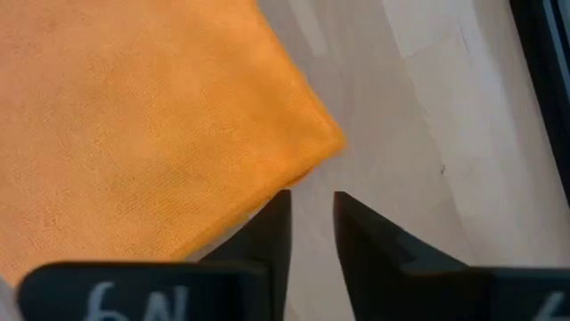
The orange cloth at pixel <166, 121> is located 10 centimetres from the end effector's fingertips.
